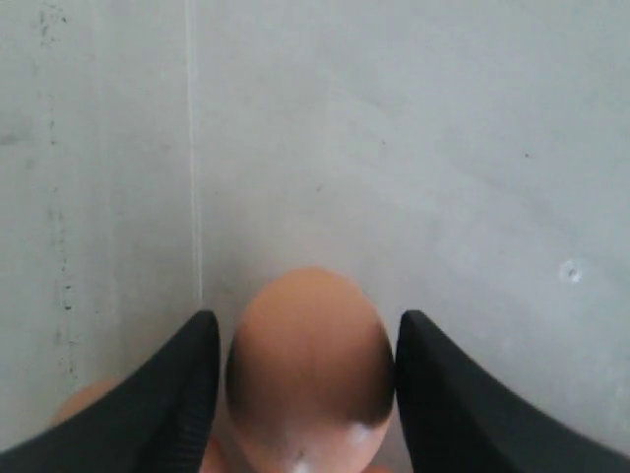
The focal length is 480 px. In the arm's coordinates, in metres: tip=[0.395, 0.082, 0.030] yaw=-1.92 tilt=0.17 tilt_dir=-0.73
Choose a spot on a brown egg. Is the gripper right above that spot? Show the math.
Brown egg: pixel (309, 373)
Going straight down, the gripper lands at: (311, 346)
Gap right in the image ≈ -0.002 m
Gap up in the image ≈ 0.002 m
Image right, in the arm's axes = (cos(yaw), sin(yaw)) = (cos(-1.92), sin(-1.92)) = (-0.342, -0.940)
Image up, in the arm's axes = (-sin(yaw), cos(yaw)) = (0.940, -0.342)
Move = gap right × image right + gap up × image up = -0.002 × (-0.342, -0.940) + 0.002 × (0.940, -0.342) = (0.003, 0.001) m
Target = tip + move = (0.395, 0.082) + (0.003, 0.001) = (0.398, 0.083) m
Length of the move = √(0.003² + 0.001²) = 0.003 m
Lined up (within 0.02 m)? 0.003 < 0.02, so yes
